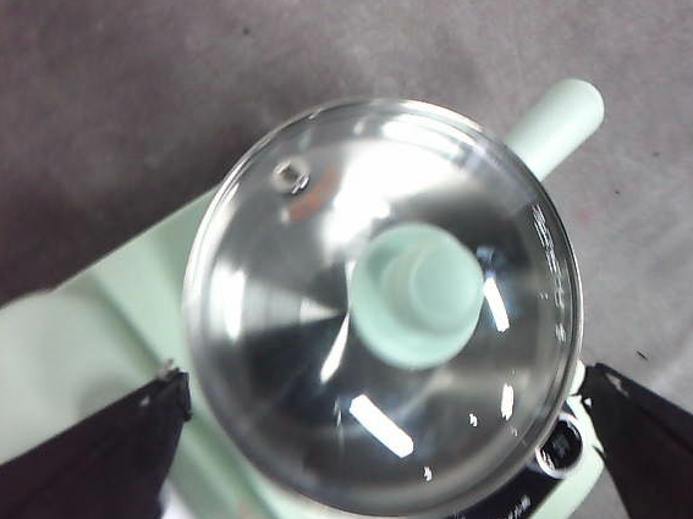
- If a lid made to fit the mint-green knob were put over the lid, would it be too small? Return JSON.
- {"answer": "yes"}
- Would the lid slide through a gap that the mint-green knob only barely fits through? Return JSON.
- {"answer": "no"}
